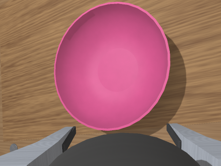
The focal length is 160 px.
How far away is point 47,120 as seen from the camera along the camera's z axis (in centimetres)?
36.3

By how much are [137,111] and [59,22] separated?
0.269 meters

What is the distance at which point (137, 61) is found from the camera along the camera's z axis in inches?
10.99

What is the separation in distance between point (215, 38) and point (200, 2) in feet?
0.207

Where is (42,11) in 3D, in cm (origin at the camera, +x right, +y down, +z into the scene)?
(-16.2, -17.1, 40.0)

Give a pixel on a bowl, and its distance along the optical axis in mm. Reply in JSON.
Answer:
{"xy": [112, 65], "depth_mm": 300}

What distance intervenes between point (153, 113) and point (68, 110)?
0.139m

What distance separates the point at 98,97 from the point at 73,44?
0.107m

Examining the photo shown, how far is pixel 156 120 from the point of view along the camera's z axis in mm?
261

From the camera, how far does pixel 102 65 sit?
309 mm

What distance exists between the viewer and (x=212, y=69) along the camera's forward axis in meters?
0.231

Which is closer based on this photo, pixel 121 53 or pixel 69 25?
pixel 121 53

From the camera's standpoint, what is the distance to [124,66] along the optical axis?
289mm

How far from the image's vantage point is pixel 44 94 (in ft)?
1.225

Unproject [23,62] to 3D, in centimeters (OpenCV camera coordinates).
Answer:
(-21.2, -5.0, 41.3)

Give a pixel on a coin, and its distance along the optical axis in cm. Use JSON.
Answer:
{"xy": [13, 147], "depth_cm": 40.1}

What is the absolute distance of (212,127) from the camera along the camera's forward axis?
8.91 inches
